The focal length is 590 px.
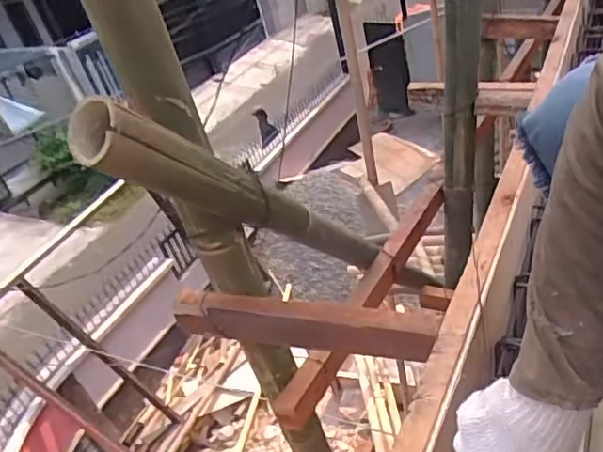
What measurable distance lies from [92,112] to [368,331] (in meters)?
0.389

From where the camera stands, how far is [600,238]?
1.211 feet

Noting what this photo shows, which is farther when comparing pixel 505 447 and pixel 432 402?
pixel 432 402

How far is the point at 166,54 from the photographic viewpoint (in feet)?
2.455

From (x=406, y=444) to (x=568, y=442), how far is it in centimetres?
20.5

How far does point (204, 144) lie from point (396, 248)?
62.6 cm

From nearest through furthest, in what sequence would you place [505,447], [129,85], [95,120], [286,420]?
[505,447] → [95,120] → [129,85] → [286,420]

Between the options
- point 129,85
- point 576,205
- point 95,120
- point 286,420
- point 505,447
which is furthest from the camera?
point 286,420

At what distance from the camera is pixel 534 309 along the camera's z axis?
0.421m

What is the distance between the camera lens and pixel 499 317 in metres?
0.970

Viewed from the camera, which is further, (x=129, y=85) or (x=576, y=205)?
(x=129, y=85)

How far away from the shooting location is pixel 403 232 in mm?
1344

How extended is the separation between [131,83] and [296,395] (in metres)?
0.532

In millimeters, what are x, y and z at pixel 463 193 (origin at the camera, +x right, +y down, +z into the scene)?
(414, -85, 1483)

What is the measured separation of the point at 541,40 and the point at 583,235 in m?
1.780

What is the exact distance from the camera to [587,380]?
0.395 m

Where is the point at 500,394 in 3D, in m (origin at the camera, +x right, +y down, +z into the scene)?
(0.157, 0.133, 0.440)

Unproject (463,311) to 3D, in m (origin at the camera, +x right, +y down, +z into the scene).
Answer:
(0.206, 0.109, 0.729)

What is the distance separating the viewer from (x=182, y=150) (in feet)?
2.222

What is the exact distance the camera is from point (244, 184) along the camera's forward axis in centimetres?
78.1

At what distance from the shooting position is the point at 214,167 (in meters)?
0.736

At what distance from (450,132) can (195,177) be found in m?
0.836

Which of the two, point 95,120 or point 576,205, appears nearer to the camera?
point 576,205
